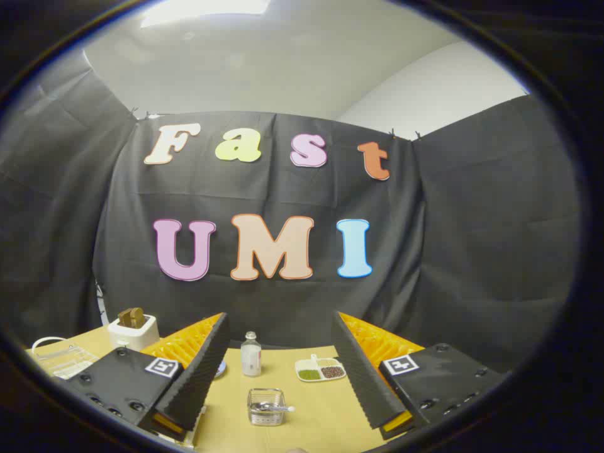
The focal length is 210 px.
**Question:** Please give distance of the white divided dish located at <321, 369> from the white toaster located at <131, 334>. Measure in centimetres. No need to be exact.
**Answer:** approx. 61 cm

**Question:** am i right that the white divided dish located at <321, 369> is further from camera than the white toaster located at <131, 334>
**Answer:** yes

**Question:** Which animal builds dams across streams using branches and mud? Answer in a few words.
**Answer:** The beaver

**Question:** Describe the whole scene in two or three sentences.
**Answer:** A fisheye view shows a light-coloured tabletop with a two-fingered gripper reaching in from the bottom. On the table are a white toaster, a bottle, a small clear container and a white divided dish. Black cloth hangs behind them, with colourful letters spelling "Fast UMI".

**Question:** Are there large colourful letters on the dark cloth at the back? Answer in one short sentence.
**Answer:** Yes, large colourful letters are fixed to the dark cloth.

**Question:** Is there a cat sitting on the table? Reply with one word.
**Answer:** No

